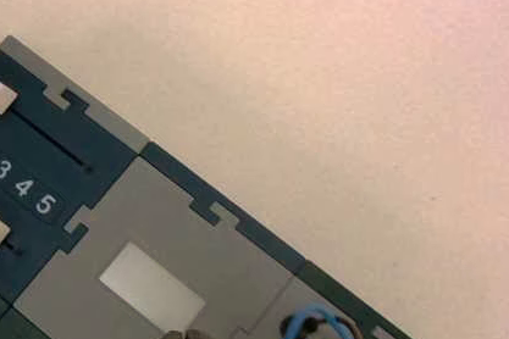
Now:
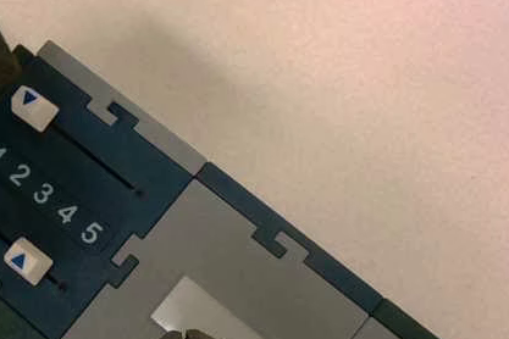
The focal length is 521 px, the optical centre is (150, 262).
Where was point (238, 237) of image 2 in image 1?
[177, 207]
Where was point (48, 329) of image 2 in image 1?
[4, 291]
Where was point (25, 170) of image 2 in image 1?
out of view
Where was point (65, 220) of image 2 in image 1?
[21, 192]
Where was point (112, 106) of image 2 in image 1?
[65, 93]
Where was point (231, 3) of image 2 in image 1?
[180, 10]
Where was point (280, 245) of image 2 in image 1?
[214, 214]
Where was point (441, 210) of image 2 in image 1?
[368, 195]
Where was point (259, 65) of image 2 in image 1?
[205, 66]
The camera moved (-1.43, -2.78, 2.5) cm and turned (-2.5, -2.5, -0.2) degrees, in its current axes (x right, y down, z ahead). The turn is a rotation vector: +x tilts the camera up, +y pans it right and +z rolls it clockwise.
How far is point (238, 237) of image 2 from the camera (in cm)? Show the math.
Same point in image 1: (177, 207)
Lens distortion: small
Corrected for the turn = (177, 207) rotated by (2.5, 2.5, 0.2) degrees = (200, 184)
Shift in y = 184 − 237 = -53 px
Pixels from centre = 184 − 262 = -78 px
Depth = (focal length × move down − pixels from centre × move ahead) ÷ shift = (521 × (-2.78) − (-78) × 2.5) ÷ (-53) = (-1448.38 − (-195)) ÷ (-53) = -1253.38 ÷ (-53) = 23.6 cm
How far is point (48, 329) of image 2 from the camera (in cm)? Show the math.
Same point in image 1: (4, 291)
Lens distortion: small
Corrected for the turn = (4, 291) rotated by (2.5, 2.5, 0.2) degrees = (28, 268)
Shift in y = 268 − 329 = -61 px
Pixels from centre = 268 − 262 = 6 px
Depth = (focal length × move down − pixels from centre × move ahead) ÷ shift = (521 × (-2.78) − 6 × 2.5) ÷ (-61) = (-1448.38 − 15) ÷ (-61) = -1463.38 ÷ (-61) = 24.0 cm
